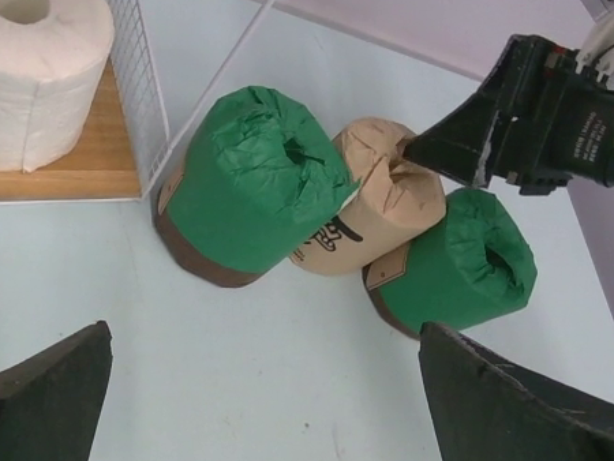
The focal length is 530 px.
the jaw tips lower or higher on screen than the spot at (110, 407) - Higher.
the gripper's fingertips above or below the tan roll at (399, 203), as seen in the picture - Below.
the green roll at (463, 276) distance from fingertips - 31.5 centimeters.
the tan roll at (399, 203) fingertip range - 28.9 centimeters.
